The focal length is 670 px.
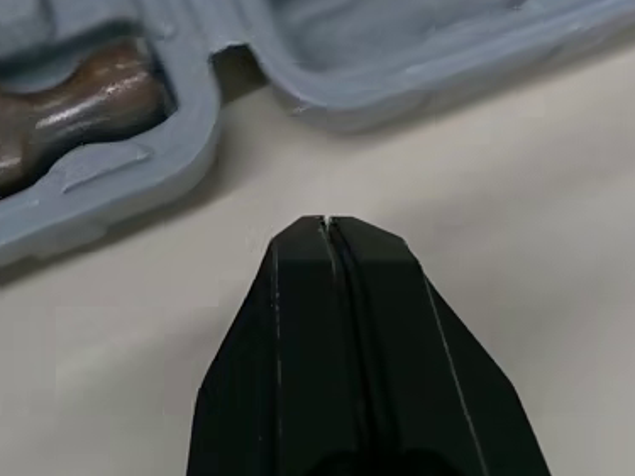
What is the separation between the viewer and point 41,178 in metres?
0.12

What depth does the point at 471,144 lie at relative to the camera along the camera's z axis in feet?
0.41

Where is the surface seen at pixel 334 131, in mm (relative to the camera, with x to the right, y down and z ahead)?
(3, -20, 123)

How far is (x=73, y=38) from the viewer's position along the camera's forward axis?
120 mm

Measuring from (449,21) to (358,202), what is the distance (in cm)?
4.1

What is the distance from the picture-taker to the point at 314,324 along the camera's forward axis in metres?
0.07

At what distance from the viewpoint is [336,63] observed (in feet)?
0.40

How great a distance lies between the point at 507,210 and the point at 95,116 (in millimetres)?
75

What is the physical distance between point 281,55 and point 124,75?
2.9 cm

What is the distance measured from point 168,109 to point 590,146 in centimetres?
7.7

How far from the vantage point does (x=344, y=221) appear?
94 mm

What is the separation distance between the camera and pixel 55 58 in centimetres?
12.2

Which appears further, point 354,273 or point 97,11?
point 97,11

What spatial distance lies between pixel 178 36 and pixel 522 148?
0.215 ft

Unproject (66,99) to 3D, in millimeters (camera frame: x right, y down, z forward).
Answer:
(-45, -25, 115)

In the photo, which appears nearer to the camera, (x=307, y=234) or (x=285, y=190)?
(x=307, y=234)

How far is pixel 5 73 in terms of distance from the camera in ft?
0.40

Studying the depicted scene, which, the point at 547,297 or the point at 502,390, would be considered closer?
the point at 502,390

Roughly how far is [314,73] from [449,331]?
64mm

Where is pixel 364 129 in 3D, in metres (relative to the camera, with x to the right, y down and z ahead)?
(0.009, -0.020, 0.123)

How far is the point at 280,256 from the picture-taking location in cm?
7.9
